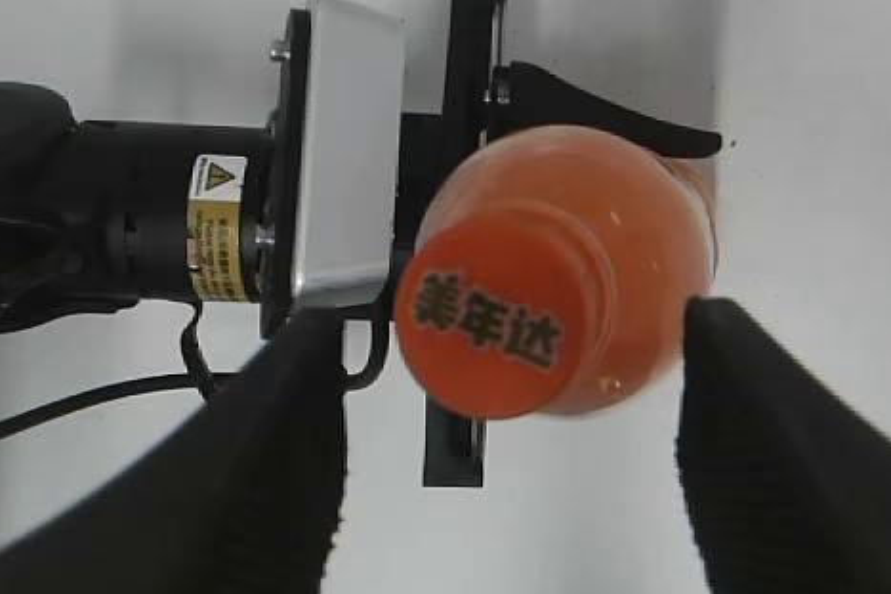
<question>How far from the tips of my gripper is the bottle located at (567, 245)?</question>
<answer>approx. 2.1cm</answer>
